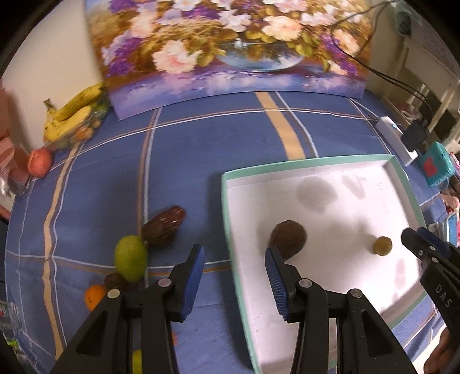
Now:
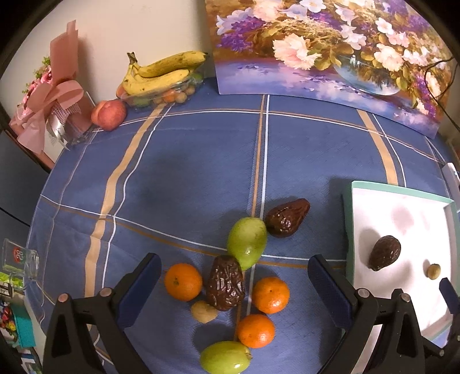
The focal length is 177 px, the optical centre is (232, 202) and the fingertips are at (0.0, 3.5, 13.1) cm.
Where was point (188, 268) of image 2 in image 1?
[97, 288]
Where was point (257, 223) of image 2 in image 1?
[130, 240]
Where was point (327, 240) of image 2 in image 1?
[214, 241]
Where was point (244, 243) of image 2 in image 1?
[122, 260]
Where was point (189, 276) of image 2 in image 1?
[97, 294]
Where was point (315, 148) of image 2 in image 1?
[197, 148]
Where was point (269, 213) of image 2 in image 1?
[143, 228]
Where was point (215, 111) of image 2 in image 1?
[113, 139]
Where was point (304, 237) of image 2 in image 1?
[187, 243]
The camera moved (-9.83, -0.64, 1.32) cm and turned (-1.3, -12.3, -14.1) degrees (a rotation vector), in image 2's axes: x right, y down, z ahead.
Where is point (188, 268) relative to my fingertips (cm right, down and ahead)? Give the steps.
Match in image 1: (97, 288)
Lens distortion: too large to triangulate
Estimated depth ~ 16.2 cm
Right of the camera ~ -4.3 cm
Down from the camera ~ 6.5 cm
Offset = (right, down, depth) - fingertips = (-4.3, 6.5, 16.2) - (0.0, 3.5, 13.1) = (-4.3, 3.0, 3.1) cm
Between the fingers? no
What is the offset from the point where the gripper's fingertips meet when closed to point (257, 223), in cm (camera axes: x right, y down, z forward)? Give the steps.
Match in image 1: (130, 240)
Lens distortion: too large to triangulate
Estimated depth ~ 16.4 cm
Right of the camera = (x - centre x) * depth / focal length = (257 - 232) * 16.4 / 177 = 2.3 cm
Down from the camera = (y - centre y) * depth / focal length = (223 - 202) * 16.4 / 177 = 1.9 cm
Offset = (right, down, depth) - fingertips = (2.3, 1.9, 16.4) - (0.0, 3.5, 13.1) = (2.3, -1.6, 3.3) cm
Between the fingers? no
